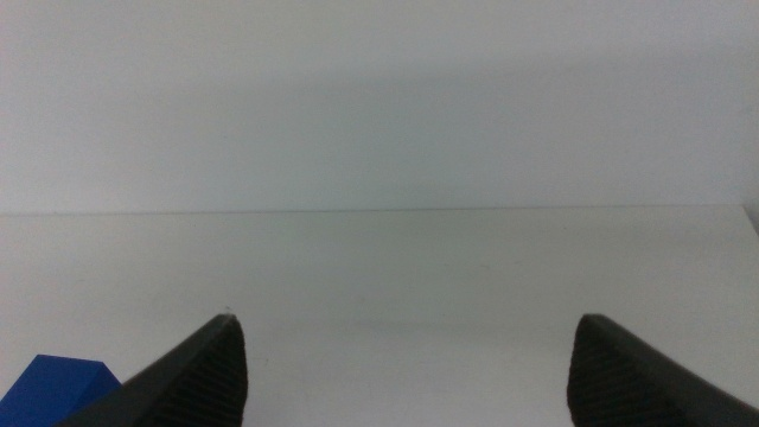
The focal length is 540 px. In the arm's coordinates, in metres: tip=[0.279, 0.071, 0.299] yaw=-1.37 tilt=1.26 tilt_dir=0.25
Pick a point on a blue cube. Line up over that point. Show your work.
Blue cube: at (59, 389)
Going straight down, the gripper lands: below the image
Offset right in the image ≈ -0.218 m
Offset up in the image ≈ 0.111 m
Image right, in the arm's axes = (cos(yaw), sin(yaw)) = (cos(-1.37), sin(-1.37)) = (0.199, -0.980)
Image up, in the arm's axes = (-sin(yaw), cos(yaw)) = (0.980, 0.199)
Move = offset right × image right + offset up × image up = -0.218 × (0.199, -0.980) + 0.111 × (0.980, 0.199) = (0.065, 0.236) m
New position = tip + move = (0.279, 0.071) + (0.065, 0.236) = (0.344, 0.307) m
Distance to move = √(0.065² + 0.236²) = 0.245 m
Lined up before the move (within 0.02 m)? 0.245 ≥ 0.02, so no
